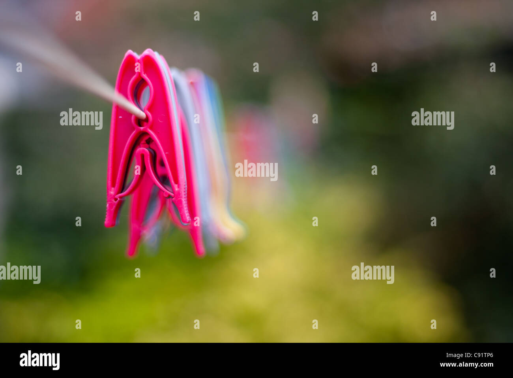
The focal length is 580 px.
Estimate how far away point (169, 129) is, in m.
0.23
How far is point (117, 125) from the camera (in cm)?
23.8
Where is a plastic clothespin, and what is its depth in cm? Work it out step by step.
Pixel: (146, 144)
Edges: (133, 254), (148, 49)
Size in pixels = sqrt((148 - 133)^2 + (254 - 49)^2) = 206 px
True size ≈ 8.3 cm
Depth = focal length * true size / size in pixels = 580 * 8.3 / 206 = 23.4 cm
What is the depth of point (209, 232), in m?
0.30
